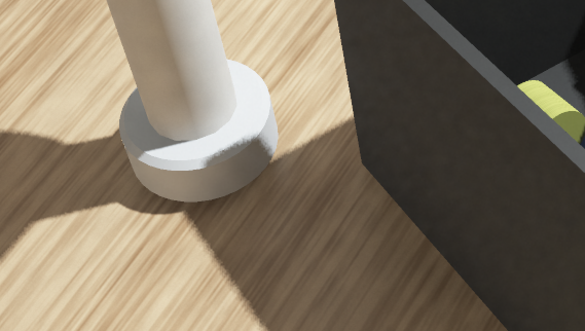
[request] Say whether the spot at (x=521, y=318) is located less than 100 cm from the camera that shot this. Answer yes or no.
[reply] yes
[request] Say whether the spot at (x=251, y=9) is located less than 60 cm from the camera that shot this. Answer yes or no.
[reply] no
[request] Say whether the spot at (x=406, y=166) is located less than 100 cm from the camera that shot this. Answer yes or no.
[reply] yes
